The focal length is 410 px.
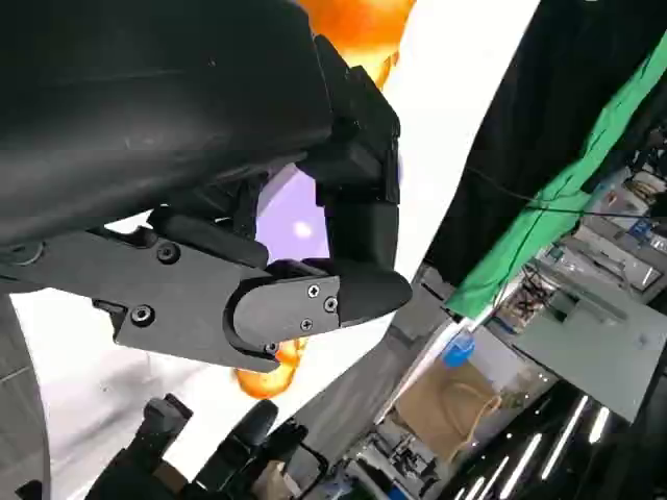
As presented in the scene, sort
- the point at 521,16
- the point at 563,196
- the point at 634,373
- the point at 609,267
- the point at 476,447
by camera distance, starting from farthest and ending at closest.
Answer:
1. the point at 609,267
2. the point at 476,447
3. the point at 634,373
4. the point at 563,196
5. the point at 521,16

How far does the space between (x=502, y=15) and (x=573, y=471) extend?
15.674 feet

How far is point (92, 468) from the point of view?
1.139ft

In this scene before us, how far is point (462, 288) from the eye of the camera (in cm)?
92.8

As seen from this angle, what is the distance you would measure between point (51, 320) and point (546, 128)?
0.748 meters

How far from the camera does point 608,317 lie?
4.360ft

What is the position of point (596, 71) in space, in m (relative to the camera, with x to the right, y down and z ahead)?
(0.400, -0.281, 0.630)

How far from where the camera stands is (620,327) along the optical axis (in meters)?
1.325

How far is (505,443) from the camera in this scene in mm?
4676

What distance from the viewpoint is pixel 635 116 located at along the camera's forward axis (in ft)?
2.618

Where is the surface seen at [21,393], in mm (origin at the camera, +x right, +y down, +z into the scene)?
(-902, 404, 1152)

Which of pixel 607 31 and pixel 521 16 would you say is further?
pixel 607 31

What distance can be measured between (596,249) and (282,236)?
284.85 inches

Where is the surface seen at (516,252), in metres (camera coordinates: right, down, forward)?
(0.371, 0.002, 0.858)

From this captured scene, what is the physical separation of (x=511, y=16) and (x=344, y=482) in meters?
5.404

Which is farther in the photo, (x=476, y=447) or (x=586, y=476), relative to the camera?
(x=476, y=447)

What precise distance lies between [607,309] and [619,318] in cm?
4.6

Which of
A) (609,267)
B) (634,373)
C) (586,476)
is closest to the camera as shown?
(634,373)

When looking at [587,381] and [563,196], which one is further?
[587,381]

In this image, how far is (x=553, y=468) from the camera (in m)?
4.122

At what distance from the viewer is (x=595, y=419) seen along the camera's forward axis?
13.738ft

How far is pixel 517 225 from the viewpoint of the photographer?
0.809 metres

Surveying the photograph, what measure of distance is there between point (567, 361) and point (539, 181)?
688 mm
